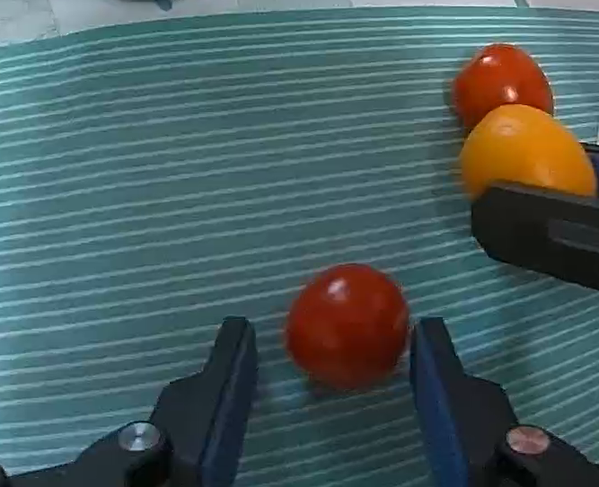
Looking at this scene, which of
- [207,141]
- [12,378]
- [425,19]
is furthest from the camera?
[425,19]

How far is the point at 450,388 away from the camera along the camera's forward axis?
92mm

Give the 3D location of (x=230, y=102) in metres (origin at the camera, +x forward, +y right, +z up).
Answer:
(0.148, -0.019, 0.038)

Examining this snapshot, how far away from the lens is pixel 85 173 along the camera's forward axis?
0.135m

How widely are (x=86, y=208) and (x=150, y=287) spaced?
0.086 ft

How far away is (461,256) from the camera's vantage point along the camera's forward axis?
0.148 metres

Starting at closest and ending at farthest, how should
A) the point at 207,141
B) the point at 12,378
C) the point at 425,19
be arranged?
the point at 12,378 < the point at 207,141 < the point at 425,19

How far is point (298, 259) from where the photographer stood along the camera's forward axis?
14.0cm

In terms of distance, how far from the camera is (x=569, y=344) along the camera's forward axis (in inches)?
5.80

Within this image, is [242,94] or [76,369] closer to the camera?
[76,369]

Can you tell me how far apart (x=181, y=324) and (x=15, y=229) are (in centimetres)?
4.9

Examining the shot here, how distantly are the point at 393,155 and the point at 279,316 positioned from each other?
0.182ft

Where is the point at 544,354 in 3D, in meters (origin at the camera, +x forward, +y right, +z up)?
(0.145, 0.069, -0.033)

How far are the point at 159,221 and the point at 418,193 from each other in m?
0.070

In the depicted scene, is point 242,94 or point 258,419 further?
point 242,94

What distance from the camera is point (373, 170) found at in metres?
0.150

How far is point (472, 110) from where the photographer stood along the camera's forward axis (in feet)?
0.481

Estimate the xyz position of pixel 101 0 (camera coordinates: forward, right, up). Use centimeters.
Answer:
(14.9, -6.1, 7.2)

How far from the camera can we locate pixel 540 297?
0.149 metres

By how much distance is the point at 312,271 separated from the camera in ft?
0.458

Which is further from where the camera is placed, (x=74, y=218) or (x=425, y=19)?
(x=425, y=19)

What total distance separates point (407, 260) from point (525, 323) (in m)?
0.040
